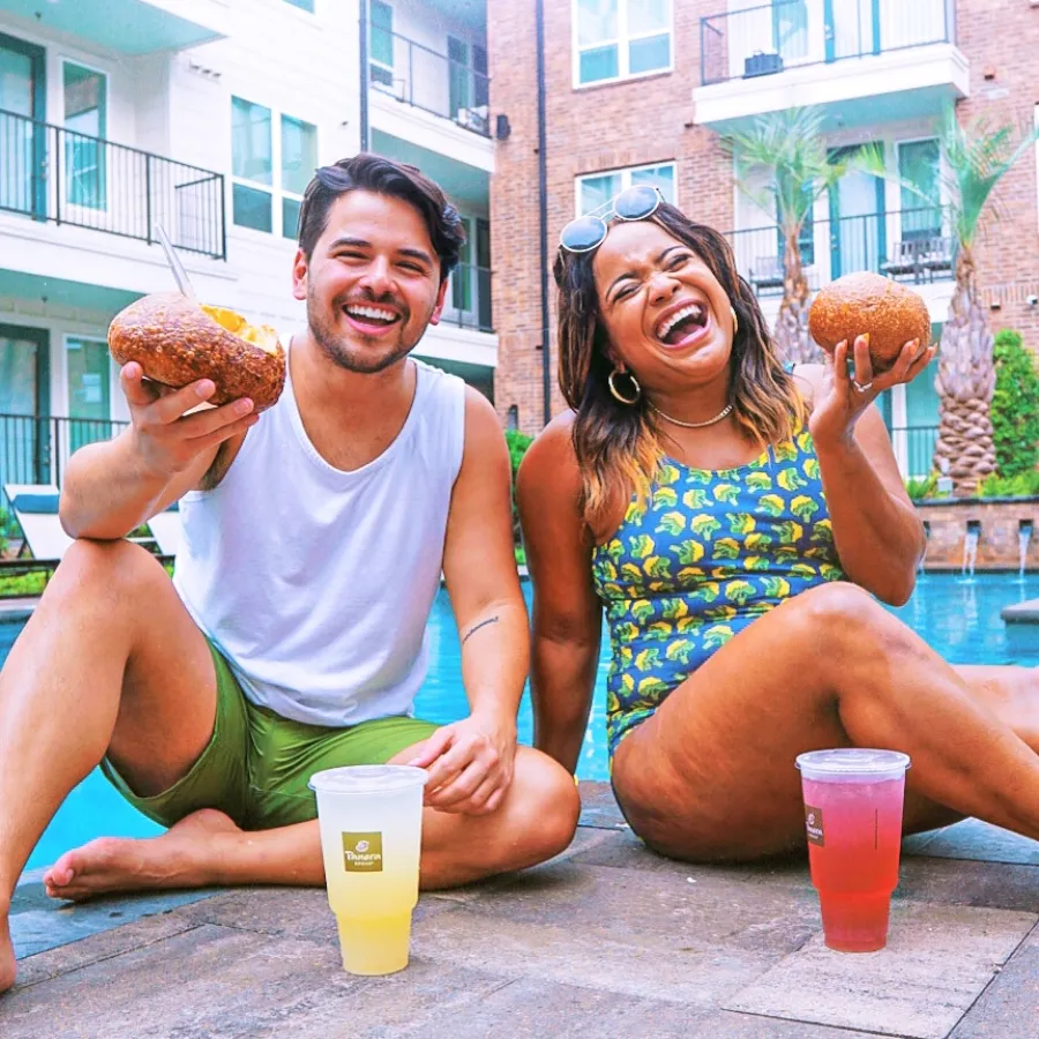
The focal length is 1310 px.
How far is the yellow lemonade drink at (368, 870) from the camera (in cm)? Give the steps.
Edge pixels: (368, 765), (368, 976)
True size ≈ 30.5 cm
Size in pixels = 976 − 765 = 211 px
Distance from the camera = focal length × true size / size in pixels = 1310 × 30.5 / 211 = 189.4 cm
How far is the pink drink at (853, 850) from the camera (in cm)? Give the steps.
Edge pixels: (853, 749), (853, 952)
True size ≈ 29.9 cm
Size in pixels = 952 − 749 = 203 px
Distance from the camera = focal length × true size / size in pixels = 1310 × 29.9 / 203 = 193.0 cm
